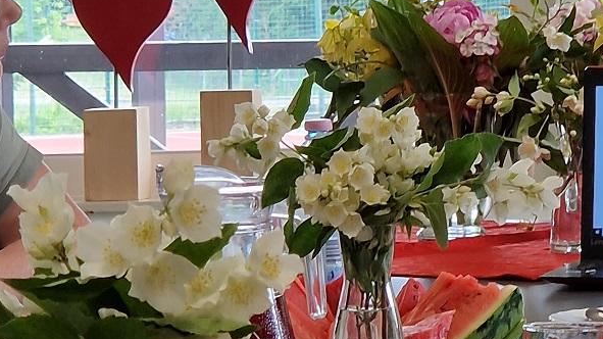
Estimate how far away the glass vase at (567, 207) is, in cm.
346.7
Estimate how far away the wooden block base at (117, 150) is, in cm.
438.7
